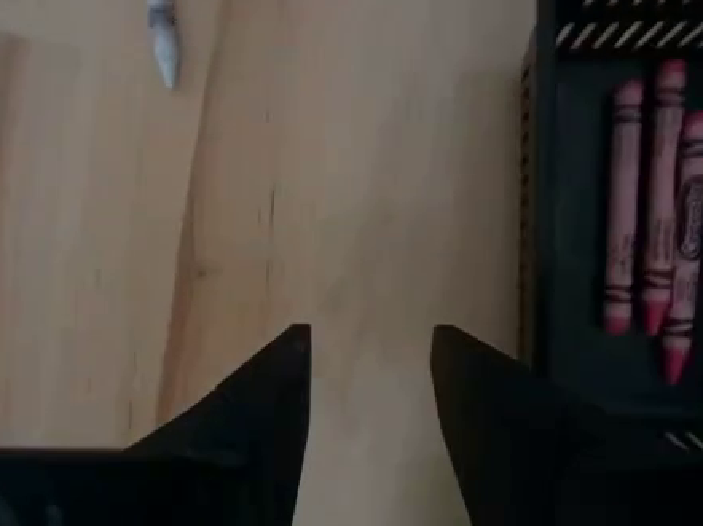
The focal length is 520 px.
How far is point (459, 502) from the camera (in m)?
0.191
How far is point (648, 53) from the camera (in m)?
0.169
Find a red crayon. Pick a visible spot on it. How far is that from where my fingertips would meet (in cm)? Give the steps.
Where the fingertips would meet: pixel (376, 351), depth ≈ 11.0 cm
Red crayon: pixel (632, 91), depth ≈ 17.1 cm
Ahead = object depth − fingertip depth = 17.1 − 11.0 = 6.1 cm
Right of the fingertips ≈ 9.1 cm
Down from the fingertips ≈ -7.6 cm
Total distance = √(ahead² + right² + down²) = √(6.1² + 9.1² + (-7.6)²) = 13.3 cm
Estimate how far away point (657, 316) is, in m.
0.175
